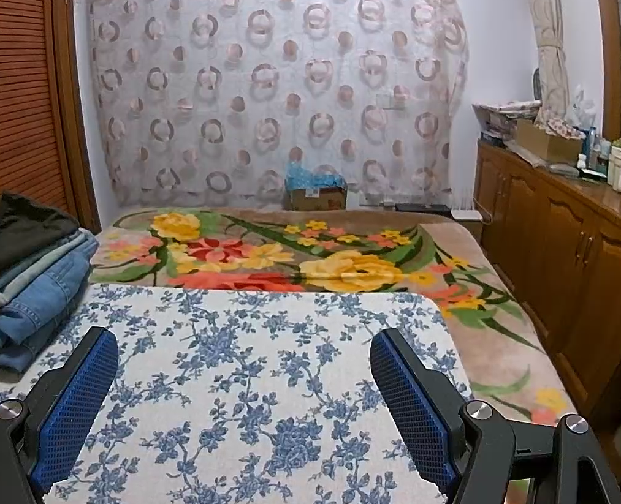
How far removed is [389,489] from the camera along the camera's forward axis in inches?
11.19

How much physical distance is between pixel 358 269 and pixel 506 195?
115.3 cm

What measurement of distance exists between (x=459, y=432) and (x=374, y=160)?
214.8 centimetres

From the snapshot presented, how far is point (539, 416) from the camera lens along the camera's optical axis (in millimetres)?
613

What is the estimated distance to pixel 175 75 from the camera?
1913mm

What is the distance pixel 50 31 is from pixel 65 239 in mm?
1089

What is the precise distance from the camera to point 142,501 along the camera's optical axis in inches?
10.02

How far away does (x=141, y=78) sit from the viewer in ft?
6.264

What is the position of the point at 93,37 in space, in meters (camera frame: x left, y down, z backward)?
(1.251, -1.299, -1.768)

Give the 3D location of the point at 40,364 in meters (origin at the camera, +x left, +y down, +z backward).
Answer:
(0.324, 0.145, -0.374)

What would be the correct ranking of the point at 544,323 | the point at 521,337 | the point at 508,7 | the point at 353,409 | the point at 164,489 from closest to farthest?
the point at 164,489
the point at 353,409
the point at 521,337
the point at 544,323
the point at 508,7

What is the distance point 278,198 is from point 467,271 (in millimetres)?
1325

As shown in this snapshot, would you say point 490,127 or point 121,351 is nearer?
point 121,351

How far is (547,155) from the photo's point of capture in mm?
1470

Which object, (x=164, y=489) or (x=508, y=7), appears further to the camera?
(x=508, y=7)

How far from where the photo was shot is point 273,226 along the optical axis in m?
1.471

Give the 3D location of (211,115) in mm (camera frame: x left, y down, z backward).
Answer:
(541, -774, -2023)

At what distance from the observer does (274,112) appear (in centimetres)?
202.9

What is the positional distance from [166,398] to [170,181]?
203.8cm

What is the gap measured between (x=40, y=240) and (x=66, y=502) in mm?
334

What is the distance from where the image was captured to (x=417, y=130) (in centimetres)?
204.5

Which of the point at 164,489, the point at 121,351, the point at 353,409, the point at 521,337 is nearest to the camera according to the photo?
the point at 164,489
